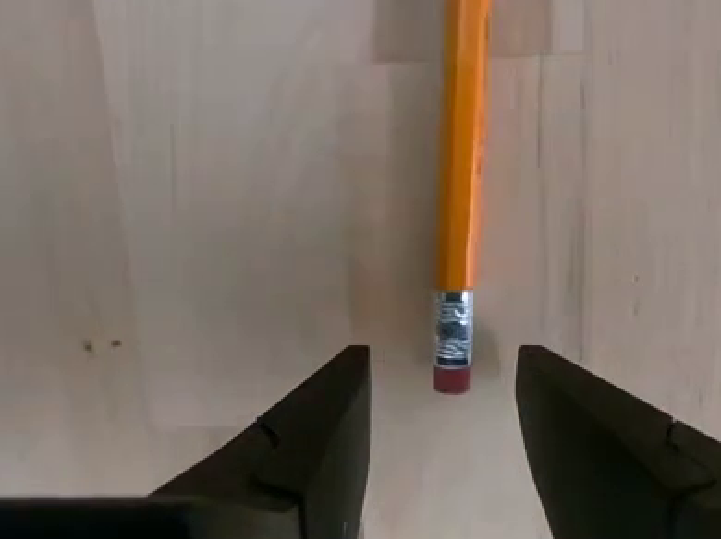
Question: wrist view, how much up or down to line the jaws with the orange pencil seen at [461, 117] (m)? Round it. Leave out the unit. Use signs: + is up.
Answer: 0.04

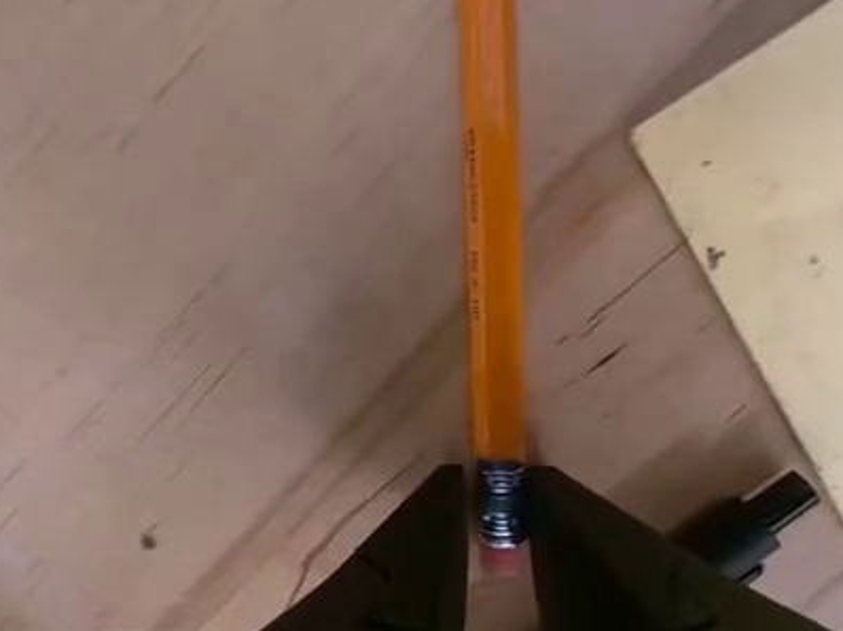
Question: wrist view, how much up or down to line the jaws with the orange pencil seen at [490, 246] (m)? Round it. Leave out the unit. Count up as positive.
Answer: 0.04

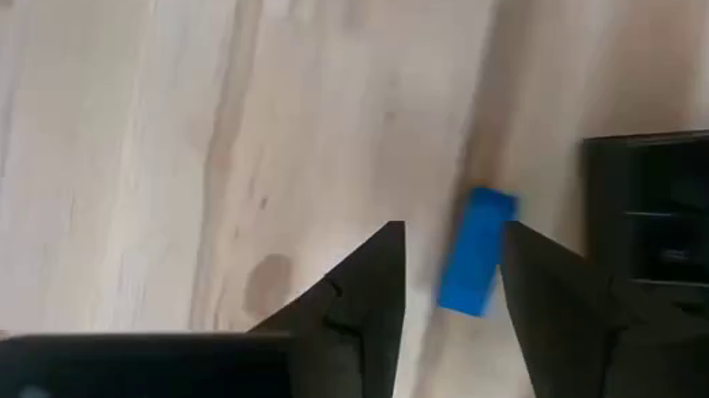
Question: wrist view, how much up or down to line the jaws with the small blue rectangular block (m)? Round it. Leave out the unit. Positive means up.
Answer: -0.04

